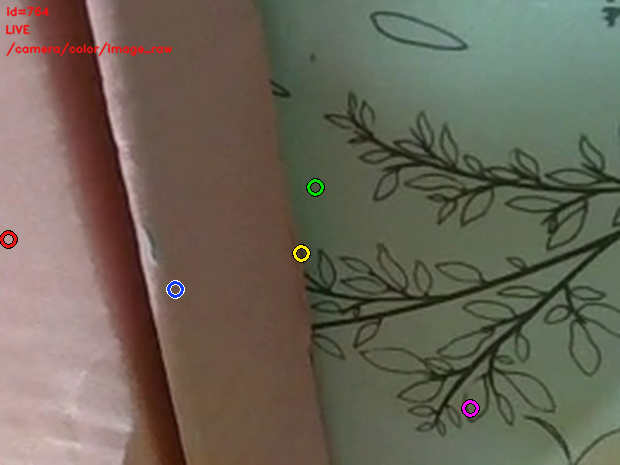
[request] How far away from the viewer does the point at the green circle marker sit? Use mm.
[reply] 99
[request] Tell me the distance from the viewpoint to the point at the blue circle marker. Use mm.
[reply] 84
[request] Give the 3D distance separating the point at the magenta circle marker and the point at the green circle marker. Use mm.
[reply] 29
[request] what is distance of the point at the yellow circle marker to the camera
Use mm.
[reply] 103
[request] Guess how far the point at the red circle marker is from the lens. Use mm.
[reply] 92
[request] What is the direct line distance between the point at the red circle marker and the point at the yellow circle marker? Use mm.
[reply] 31
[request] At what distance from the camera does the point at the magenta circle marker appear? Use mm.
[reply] 103
